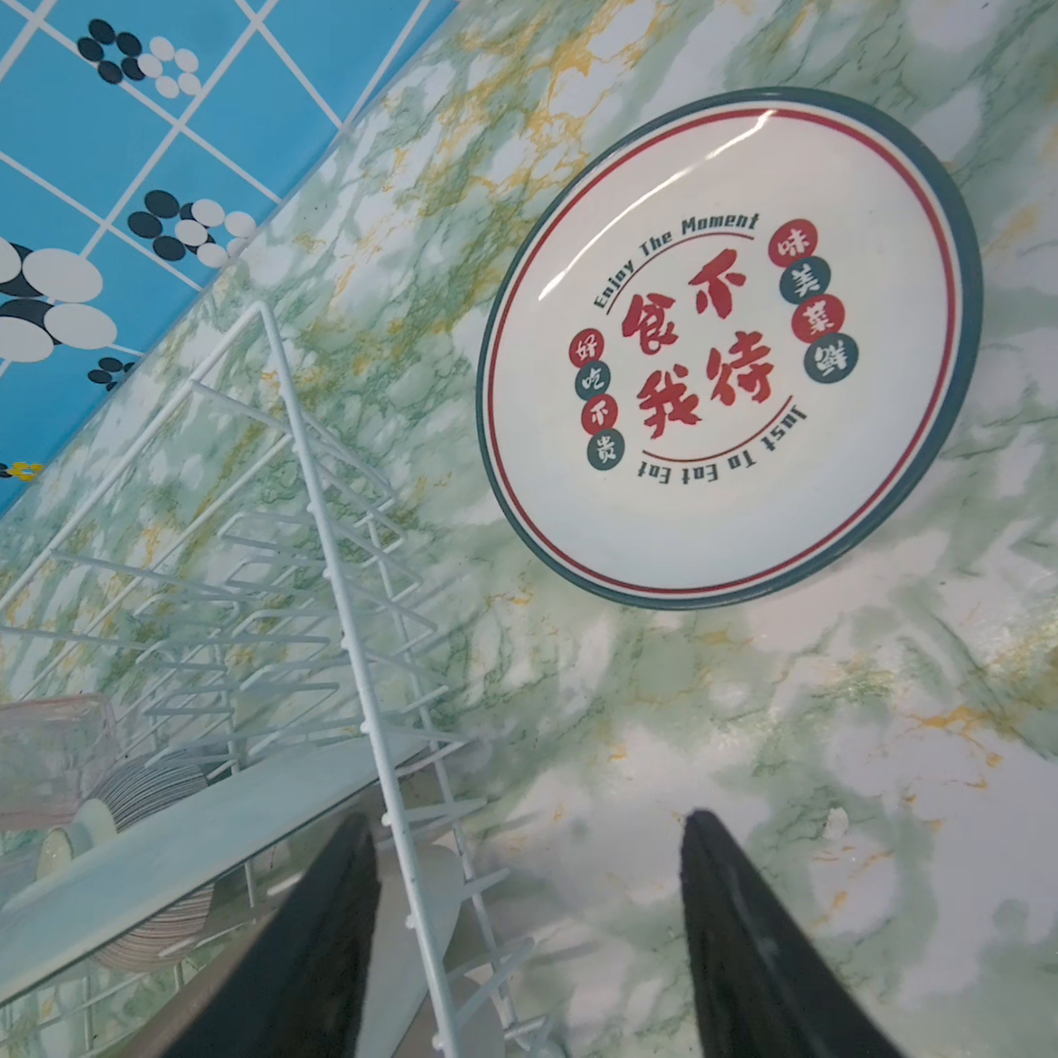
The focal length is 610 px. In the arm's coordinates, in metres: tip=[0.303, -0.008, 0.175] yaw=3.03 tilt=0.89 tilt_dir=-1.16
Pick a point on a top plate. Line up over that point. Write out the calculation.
Top plate: at (733, 339)
Where the gripper would land: (750, 743)
Offset right in the picture ≈ 0.013 m (measured parallel to the ground, though from here the point appears left of the landing spot)
Offset up in the picture ≈ 0.146 m
Picture right, in the arm's axes = (cos(yaw), sin(yaw)) = (cos(3.03), sin(3.03)) = (-0.994, 0.111)
Picture up, in the arm's axes = (-sin(yaw), cos(yaw)) = (-0.111, -0.994)
Move = offset right × picture right + offset up × picture up = 0.013 × (-0.994, 0.111) + 0.146 × (-0.111, -0.994) = (-0.029, -0.144) m
New position = tip + move = (0.303, -0.008) + (-0.029, -0.144) = (0.274, -0.152) m
Distance to move = √((-0.029)² + (-0.144)²) = 0.147 m
Lined up before the move (within 0.02 m)? 0.147 ≥ 0.02, so no
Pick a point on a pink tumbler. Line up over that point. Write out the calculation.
Pink tumbler: at (5, 764)
Where the gripper would land: (750, 743)
Offset right in the picture ≈ -0.436 m
Offset up in the picture ≈ -0.024 m
Picture right, in the arm's axes = (cos(yaw), sin(yaw)) = (cos(3.03), sin(3.03)) = (-0.994, 0.111)
Picture up, in the arm's axes = (-sin(yaw), cos(yaw)) = (-0.111, -0.994)
Move = offset right × picture right + offset up × picture up = -0.436 × (-0.994, 0.111) + (-0.024) × (-0.111, -0.994) = (0.436, -0.025) m
New position = tip + move = (0.303, -0.008) + (0.436, -0.025) = (0.739, -0.033) m
Distance to move = √(0.436² + (-0.025)²) = 0.437 m
Lined up before the move (within 0.02 m)? 0.437 ≥ 0.02, so no
